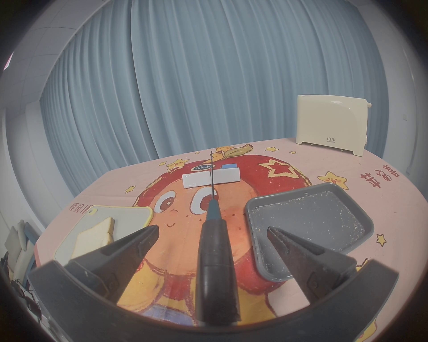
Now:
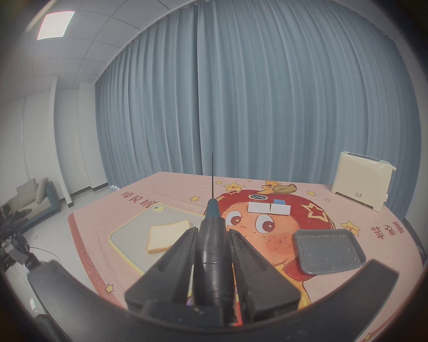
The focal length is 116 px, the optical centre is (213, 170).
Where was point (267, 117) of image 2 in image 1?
[213, 83]
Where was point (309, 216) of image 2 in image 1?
[270, 175]
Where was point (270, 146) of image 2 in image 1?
[223, 114]
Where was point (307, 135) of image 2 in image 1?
[261, 94]
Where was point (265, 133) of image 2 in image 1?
[215, 101]
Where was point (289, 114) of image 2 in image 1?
[237, 75]
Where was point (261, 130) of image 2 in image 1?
[209, 98]
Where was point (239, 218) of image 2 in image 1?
[172, 200]
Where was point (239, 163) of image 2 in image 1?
[196, 140]
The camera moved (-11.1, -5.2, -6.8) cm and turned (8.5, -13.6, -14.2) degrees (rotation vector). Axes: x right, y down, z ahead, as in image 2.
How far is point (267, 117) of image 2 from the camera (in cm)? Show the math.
Match in image 1: (213, 83)
Lens distortion: too large to triangulate
Estimated depth ≈ 81.3 cm
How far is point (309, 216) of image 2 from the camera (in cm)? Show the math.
Match in image 1: (270, 175)
Lens distortion: too large to triangulate
Estimated depth ≈ 24.6 cm
